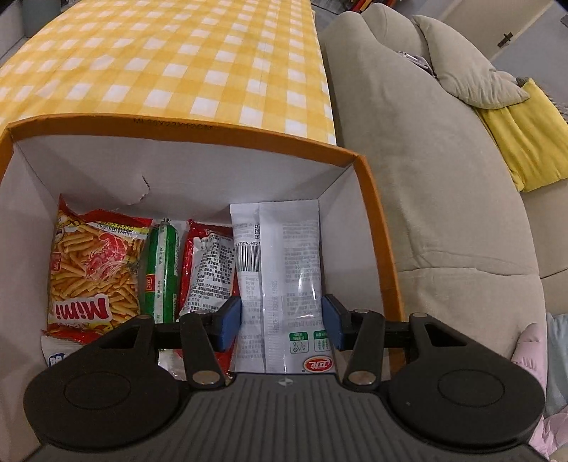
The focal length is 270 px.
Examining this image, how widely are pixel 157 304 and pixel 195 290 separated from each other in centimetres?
2.8

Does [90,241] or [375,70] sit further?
[375,70]

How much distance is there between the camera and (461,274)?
13.73 inches

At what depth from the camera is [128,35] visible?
0.859 ft

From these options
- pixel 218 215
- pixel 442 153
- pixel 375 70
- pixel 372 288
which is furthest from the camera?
pixel 375 70

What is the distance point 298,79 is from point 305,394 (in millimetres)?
393

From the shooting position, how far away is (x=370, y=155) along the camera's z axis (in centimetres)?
49.9

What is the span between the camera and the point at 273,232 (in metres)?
0.180

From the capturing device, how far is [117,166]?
0.421ft

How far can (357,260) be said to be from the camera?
0.481 ft

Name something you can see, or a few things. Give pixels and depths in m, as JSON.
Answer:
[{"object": "orange box", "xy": [382, 227], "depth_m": 0.131}, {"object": "green sausage stick", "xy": [160, 270], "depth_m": 0.163}, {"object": "Mimi shrimp-stick bag", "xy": [94, 270], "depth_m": 0.138}, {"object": "white snack sachet", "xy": [284, 270], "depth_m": 0.170}, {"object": "red packet", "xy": [206, 263], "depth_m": 0.174}]

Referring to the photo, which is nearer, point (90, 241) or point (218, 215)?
point (90, 241)

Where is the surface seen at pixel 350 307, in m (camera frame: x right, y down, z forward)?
(0.038, 0.041, 0.148)

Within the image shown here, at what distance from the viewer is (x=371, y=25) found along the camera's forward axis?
2.221 feet

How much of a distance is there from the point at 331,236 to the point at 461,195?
1.296ft

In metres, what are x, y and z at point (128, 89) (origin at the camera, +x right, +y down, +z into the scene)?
(-0.180, -0.170, 0.230)

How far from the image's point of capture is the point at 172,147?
12.5 cm

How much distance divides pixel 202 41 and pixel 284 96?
16.7 cm
